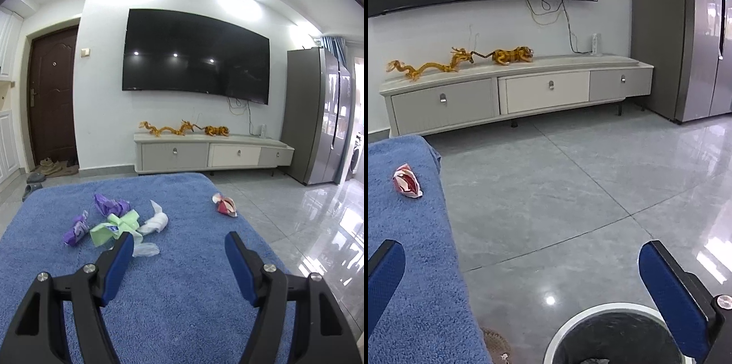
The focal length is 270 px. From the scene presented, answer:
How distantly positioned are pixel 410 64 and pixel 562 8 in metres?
1.062

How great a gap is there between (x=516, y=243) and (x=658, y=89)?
63.40 inches

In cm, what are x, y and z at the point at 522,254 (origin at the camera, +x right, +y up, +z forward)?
(-8.9, -23.8, 88.5)

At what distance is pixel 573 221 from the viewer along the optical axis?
1.021 meters

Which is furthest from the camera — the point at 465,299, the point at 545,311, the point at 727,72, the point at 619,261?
the point at 727,72

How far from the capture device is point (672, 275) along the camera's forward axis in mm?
87

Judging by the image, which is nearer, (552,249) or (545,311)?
(545,311)

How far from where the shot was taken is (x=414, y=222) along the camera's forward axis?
0.322 metres

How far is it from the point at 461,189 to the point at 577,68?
3.335 feet

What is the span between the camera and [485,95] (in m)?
1.418

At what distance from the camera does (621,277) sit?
808 mm

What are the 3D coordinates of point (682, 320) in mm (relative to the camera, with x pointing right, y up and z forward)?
(46, -47, 77)

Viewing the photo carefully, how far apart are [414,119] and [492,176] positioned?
53.7 centimetres

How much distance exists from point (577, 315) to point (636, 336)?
14.5cm

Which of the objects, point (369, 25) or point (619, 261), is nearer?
point (619, 261)

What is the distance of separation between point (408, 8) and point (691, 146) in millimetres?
1877

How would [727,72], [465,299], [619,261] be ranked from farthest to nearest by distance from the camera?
1. [727,72]
2. [619,261]
3. [465,299]

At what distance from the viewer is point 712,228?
3.202ft

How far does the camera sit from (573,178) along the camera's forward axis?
126.5 centimetres

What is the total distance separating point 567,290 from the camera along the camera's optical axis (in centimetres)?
77.2

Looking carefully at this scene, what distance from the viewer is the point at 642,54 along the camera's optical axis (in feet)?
6.226

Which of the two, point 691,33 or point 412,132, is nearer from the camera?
point 412,132

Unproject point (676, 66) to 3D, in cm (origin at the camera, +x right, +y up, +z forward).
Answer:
(90.2, 78.1, 165.3)
